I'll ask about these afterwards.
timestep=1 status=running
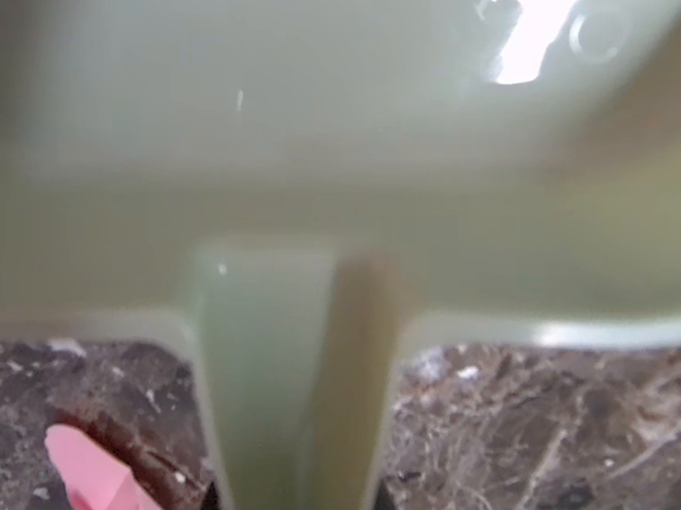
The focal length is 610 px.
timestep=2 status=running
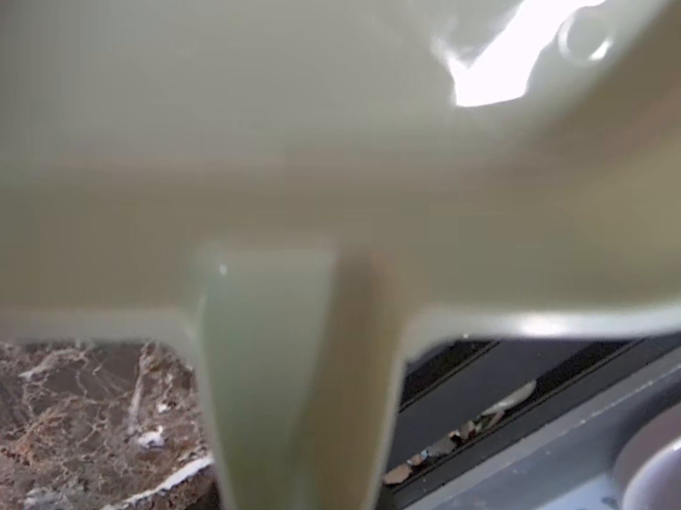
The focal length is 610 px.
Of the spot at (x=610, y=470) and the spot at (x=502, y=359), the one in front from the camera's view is the spot at (x=502, y=359).
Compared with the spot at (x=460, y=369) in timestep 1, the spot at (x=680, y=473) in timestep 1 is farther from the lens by 0.9 in.
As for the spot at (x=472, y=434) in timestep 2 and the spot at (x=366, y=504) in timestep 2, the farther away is the spot at (x=472, y=434) in timestep 2.
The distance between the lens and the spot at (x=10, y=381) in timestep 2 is 7.7 in.
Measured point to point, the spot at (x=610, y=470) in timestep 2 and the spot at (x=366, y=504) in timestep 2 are 6.6 in apart.
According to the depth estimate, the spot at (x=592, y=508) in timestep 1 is 6.1 in from the camera.
